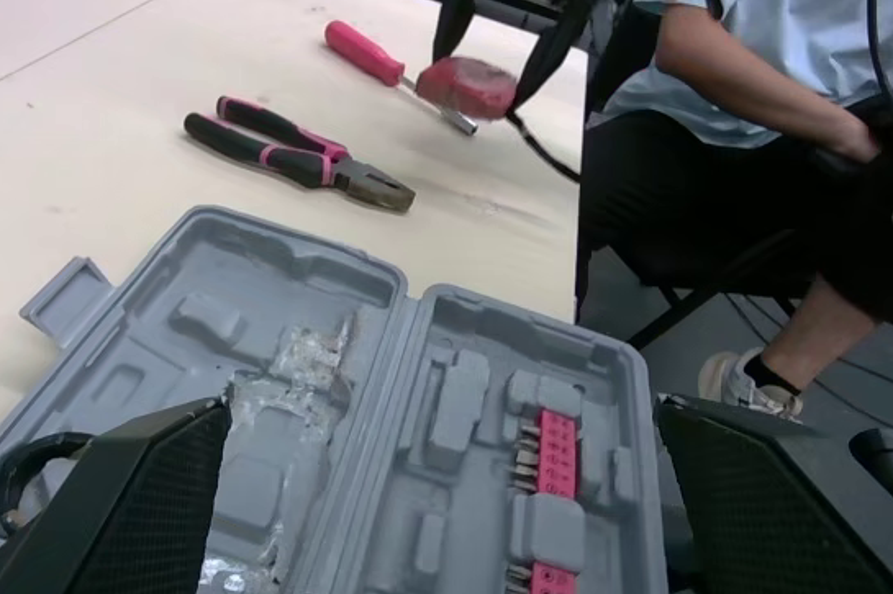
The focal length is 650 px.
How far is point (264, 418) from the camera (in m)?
0.272
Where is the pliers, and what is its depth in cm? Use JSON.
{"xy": [307, 159], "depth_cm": 41.2}
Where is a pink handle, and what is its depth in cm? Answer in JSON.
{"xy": [343, 40], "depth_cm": 56.7}
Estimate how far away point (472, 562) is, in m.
0.245
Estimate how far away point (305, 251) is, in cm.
33.9
